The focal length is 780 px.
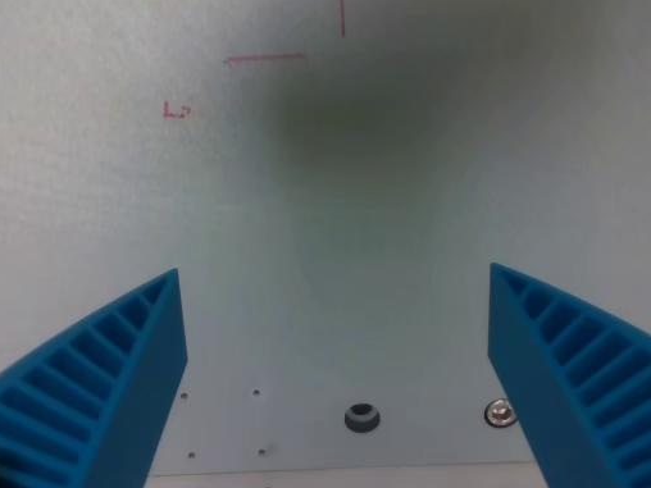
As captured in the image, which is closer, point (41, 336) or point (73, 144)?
point (73, 144)

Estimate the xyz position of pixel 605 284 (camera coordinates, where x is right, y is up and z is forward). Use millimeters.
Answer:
(131, -19, 365)

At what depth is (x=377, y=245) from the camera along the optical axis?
35.5 cm

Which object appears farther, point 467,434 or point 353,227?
point 467,434

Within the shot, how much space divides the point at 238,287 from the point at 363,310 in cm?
6.0

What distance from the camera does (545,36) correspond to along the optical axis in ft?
1.035

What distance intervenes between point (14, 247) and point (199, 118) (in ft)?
0.347

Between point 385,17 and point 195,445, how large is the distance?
23.4 centimetres

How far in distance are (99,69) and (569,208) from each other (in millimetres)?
211

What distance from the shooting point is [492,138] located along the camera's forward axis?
0.334m

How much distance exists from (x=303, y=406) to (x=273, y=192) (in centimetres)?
11.8

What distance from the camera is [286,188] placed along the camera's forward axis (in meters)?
0.342

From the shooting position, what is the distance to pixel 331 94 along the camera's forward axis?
32.4cm

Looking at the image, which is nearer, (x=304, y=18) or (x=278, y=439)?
(x=304, y=18)

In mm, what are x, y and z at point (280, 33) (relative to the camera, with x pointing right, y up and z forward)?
(-18, 85, 314)

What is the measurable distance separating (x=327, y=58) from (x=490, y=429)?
208 mm

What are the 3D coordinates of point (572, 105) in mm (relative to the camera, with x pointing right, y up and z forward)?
(103, 58, 328)

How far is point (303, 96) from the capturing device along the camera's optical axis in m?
0.325

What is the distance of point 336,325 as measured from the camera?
37.4 centimetres

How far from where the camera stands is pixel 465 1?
1.015 ft

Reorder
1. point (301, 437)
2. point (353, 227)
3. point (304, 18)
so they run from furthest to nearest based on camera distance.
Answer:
point (301, 437) → point (353, 227) → point (304, 18)

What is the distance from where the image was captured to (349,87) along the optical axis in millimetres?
323

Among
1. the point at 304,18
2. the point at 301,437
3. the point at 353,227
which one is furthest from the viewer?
the point at 301,437
